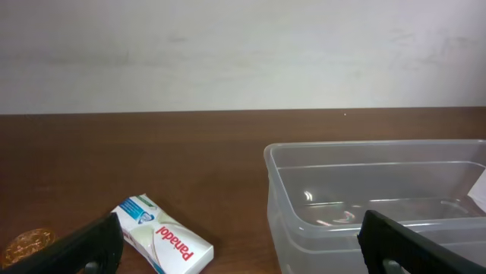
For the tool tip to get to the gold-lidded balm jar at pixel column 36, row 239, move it 7 in to the left, 4 in down and 3 in forward.
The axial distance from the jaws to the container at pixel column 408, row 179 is 8 in.
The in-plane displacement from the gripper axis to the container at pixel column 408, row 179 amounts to 9 in to the right and 5 in down.
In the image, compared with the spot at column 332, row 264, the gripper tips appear higher.
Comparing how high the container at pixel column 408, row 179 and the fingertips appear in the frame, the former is higher.
